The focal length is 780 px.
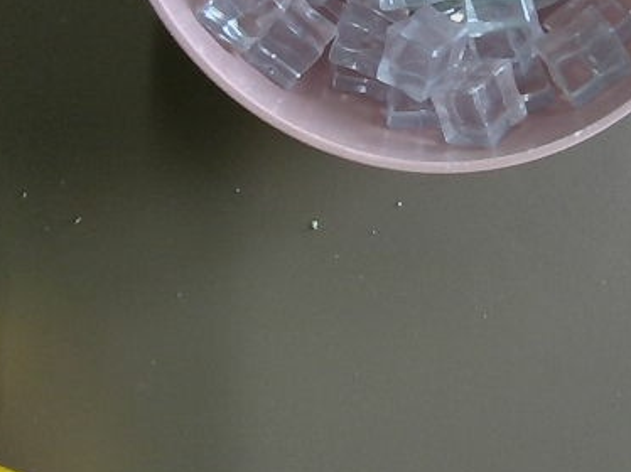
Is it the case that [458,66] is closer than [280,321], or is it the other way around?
[458,66]

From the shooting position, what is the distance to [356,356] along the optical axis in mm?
347

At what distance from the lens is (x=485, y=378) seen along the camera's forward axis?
0.35 meters

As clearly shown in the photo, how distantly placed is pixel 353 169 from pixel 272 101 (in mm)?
92

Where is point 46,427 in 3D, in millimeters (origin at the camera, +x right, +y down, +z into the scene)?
(-114, 81, 354)

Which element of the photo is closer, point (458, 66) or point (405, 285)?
point (458, 66)

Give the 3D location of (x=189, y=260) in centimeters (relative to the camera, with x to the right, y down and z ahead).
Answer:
(-5.3, 1.0, 34.3)

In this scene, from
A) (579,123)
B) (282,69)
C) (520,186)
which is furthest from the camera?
(520,186)

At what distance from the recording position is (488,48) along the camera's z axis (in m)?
0.25

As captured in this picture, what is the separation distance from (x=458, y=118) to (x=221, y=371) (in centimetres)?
16.1

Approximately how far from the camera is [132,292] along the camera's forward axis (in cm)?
34.6

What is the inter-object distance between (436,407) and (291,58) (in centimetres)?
17.0

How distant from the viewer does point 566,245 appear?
0.34 meters

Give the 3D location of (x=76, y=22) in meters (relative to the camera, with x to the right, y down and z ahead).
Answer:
(-0.099, -0.089, 0.331)

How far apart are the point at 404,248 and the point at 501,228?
0.04 meters

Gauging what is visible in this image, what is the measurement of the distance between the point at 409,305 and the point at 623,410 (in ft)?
0.36

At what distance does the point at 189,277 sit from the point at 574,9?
192mm

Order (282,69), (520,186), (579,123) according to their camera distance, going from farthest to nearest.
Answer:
(520,186) → (282,69) → (579,123)

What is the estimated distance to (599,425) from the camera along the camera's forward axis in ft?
1.14

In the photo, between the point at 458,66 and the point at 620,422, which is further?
the point at 620,422

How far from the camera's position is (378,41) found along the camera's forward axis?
0.876 ft

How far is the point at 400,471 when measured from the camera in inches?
13.90

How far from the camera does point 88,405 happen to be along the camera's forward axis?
353mm
